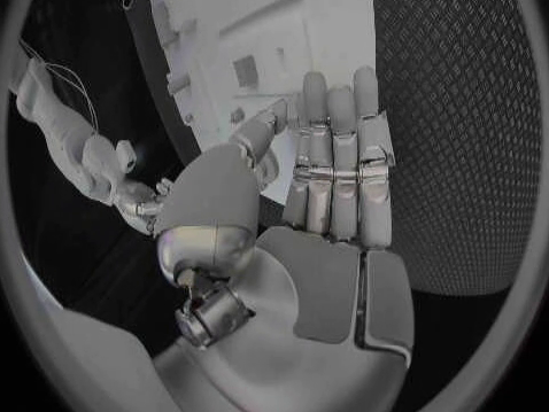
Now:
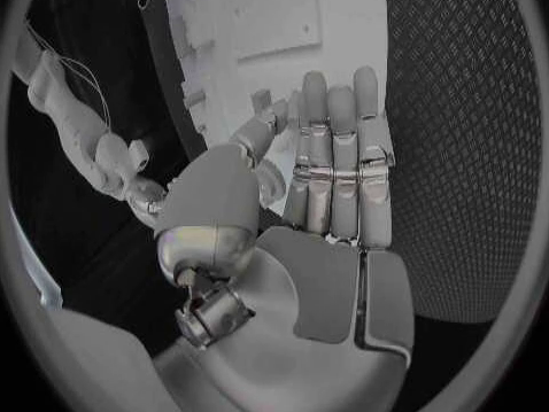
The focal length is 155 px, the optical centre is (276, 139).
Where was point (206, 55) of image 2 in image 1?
[189, 37]
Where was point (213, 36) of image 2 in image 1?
[194, 15]
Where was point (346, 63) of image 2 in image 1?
[332, 14]
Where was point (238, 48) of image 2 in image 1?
[219, 20]
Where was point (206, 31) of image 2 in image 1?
[187, 11]
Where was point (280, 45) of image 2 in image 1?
[262, 5]
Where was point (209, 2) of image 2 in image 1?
out of view
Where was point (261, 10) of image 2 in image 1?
out of view
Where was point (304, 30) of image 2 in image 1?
out of view
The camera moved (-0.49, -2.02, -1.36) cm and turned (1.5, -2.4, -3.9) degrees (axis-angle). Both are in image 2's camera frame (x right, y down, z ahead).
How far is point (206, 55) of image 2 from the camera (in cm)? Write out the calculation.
Same point in image 1: (189, 37)
Lens distortion: too large to triangulate
Estimated depth ≈ 21.8 cm
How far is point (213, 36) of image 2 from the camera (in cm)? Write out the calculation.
Same point in image 1: (194, 15)
Lens distortion: too large to triangulate
Estimated depth ≈ 18.4 cm
